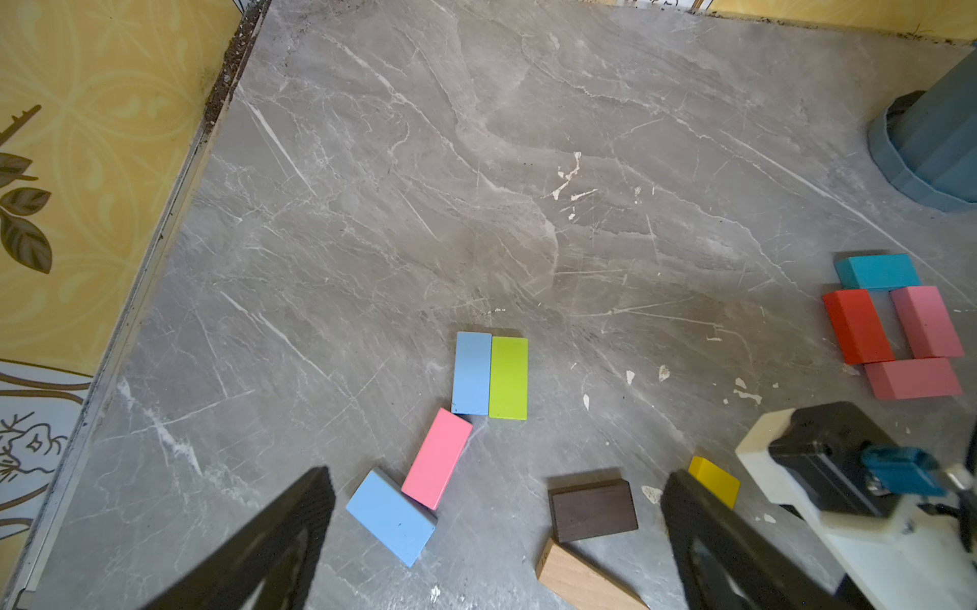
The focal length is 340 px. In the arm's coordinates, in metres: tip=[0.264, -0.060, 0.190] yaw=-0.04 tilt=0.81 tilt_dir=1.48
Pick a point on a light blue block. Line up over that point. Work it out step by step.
Light blue block: pixel (388, 513)
Going straight down, the gripper lands at: (479, 447)
Error right in the picture ≈ -0.064 m
Error up in the picture ≈ -0.040 m
Picture right, in the arm's axes = (cos(yaw), sin(yaw)) = (cos(-0.04), sin(-0.04)) = (0.999, -0.040)
Picture up, in the arm's axes = (-sin(yaw), cos(yaw)) = (0.040, 0.999)
Move = error right · picture right + error up · picture up = -0.064 · (0.999, -0.040) + (-0.040) · (0.040, 0.999) = (-0.066, -0.037) m
Goal = tip + move = (0.264, -0.060) + (-0.066, -0.037) = (0.198, -0.097) m
Length of the move = √((-0.066)² + (-0.037)²) = 0.076 m
Already lined up (within 0.02 m)? 0.076 ≥ 0.02, so no
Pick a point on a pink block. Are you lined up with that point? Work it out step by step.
Pink block: pixel (439, 454)
Going straight down, the gripper lands at: (479, 447)
Error right in the picture ≈ -0.030 m
Error up in the picture ≈ -0.003 m
Picture right, in the arm's axes = (cos(yaw), sin(yaw)) = (cos(-0.04), sin(-0.04)) = (0.999, -0.040)
Picture up, in the arm's axes = (-sin(yaw), cos(yaw)) = (0.040, 0.999)
Move = error right · picture right + error up · picture up = -0.030 · (0.999, -0.040) + (-0.003) · (0.040, 0.999) = (-0.030, -0.002) m
Goal = tip + move = (0.264, -0.060) + (-0.030, -0.002) = (0.234, -0.062) m
Length of the move = √((-0.030)² + (-0.002)²) = 0.030 m
Lined up (within 0.02 m)? 0.030 ≥ 0.02, so no
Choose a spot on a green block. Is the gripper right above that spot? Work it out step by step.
Green block: pixel (510, 350)
Going straight down, the gripper lands at: (479, 447)
Error right in the picture ≈ 0.024 m
Error up in the picture ≈ 0.069 m
Picture right, in the arm's axes = (cos(yaw), sin(yaw)) = (cos(-0.04), sin(-0.04)) = (0.999, -0.040)
Picture up, in the arm's axes = (-sin(yaw), cos(yaw)) = (0.040, 0.999)
Move = error right · picture right + error up · picture up = 0.024 · (0.999, -0.040) + 0.069 · (0.040, 0.999) = (0.027, 0.068) m
Goal = tip + move = (0.264, -0.060) + (0.027, 0.068) = (0.291, 0.008) m
Length of the move = √(0.027² + 0.068²) = 0.073 m
Lined up (within 0.02 m)? 0.073 ≥ 0.02, so no
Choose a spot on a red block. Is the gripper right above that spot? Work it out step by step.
Red block: pixel (856, 323)
Going straight down, the gripper lands at: (479, 447)
Error right in the picture ≈ 0.331 m
Error up in the picture ≈ 0.093 m
Picture right, in the arm's axes = (cos(yaw), sin(yaw)) = (cos(-0.04), sin(-0.04)) = (0.999, -0.040)
Picture up, in the arm's axes = (-sin(yaw), cos(yaw)) = (0.040, 0.999)
Move = error right · picture right + error up · picture up = 0.331 · (0.999, -0.040) + 0.093 · (0.040, 0.999) = (0.334, 0.080) m
Goal = tip + move = (0.264, -0.060) + (0.334, 0.080) = (0.598, 0.020) m
Length of the move = √(0.334² + 0.080²) = 0.343 m
Lined up (within 0.02 m)? 0.343 ≥ 0.02, so no
